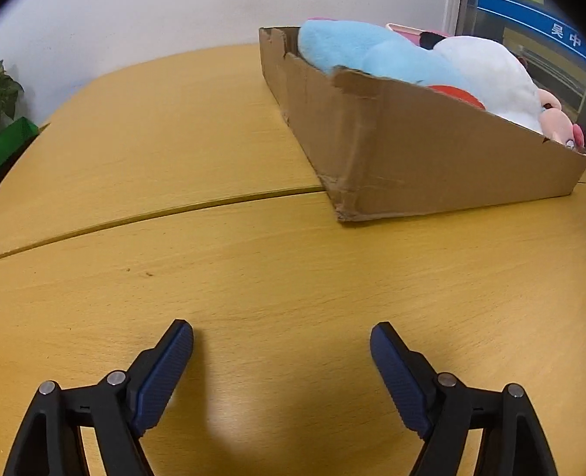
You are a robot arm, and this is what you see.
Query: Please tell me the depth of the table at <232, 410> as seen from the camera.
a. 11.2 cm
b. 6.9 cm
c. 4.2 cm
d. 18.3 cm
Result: a
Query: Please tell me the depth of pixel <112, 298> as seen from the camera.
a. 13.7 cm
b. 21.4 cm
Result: a
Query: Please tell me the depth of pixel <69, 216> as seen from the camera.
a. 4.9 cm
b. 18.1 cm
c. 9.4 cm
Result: b
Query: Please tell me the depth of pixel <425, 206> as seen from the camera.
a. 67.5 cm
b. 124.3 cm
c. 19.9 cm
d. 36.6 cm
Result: c
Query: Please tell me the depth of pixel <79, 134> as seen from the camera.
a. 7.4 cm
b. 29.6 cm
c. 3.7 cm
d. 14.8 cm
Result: b
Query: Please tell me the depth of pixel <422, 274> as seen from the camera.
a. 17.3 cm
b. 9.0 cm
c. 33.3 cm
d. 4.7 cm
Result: a
